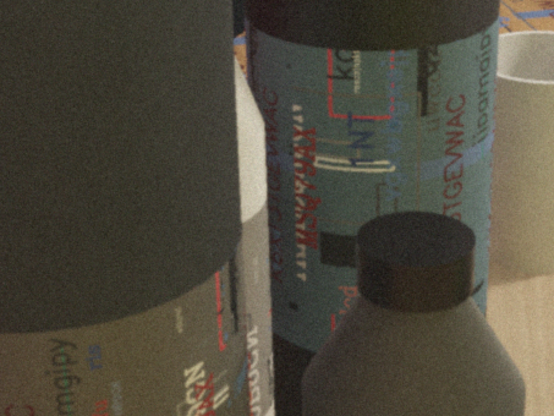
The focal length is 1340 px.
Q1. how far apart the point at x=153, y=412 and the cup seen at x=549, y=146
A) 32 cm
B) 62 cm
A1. A

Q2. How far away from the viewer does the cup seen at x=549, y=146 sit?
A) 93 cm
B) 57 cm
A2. B

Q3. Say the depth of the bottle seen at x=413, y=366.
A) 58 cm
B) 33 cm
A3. B

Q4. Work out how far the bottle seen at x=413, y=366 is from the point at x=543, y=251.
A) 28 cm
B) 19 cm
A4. A

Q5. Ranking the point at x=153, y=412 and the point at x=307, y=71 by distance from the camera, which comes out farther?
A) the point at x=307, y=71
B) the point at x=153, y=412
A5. A

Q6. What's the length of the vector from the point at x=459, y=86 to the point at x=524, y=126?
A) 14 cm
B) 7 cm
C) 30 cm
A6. A

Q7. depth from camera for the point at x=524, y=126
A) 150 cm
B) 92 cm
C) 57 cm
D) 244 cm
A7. C

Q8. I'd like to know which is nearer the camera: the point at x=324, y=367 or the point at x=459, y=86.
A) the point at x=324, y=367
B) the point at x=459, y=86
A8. A

